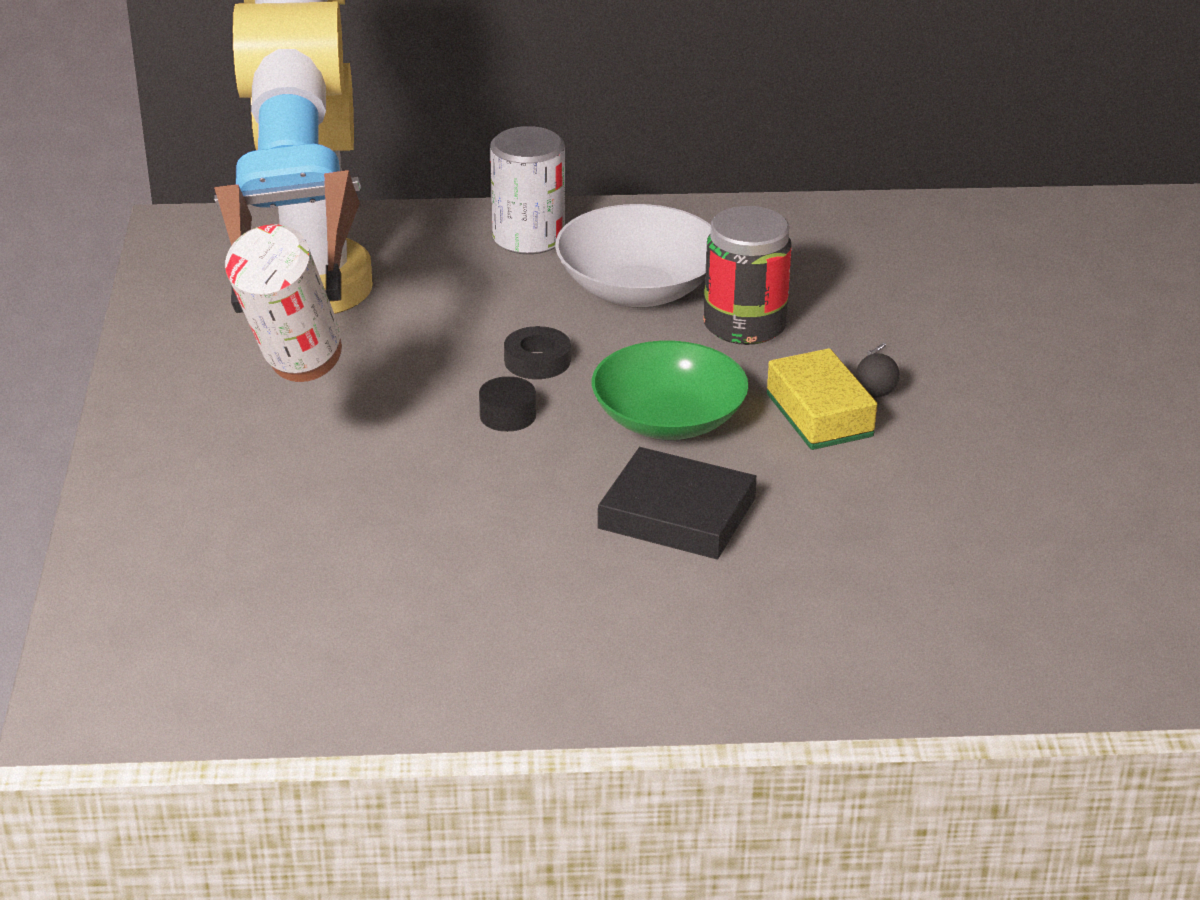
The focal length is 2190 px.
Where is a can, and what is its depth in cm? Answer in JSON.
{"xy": [527, 189], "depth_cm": 215.7}
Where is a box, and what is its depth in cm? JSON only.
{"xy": [677, 502], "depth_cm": 182.1}
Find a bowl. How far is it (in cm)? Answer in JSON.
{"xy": [635, 253], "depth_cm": 219.0}
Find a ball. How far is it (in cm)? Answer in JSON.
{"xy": [878, 374], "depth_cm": 197.1}
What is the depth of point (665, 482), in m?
1.844
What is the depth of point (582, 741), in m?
1.621
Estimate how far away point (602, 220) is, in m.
2.186
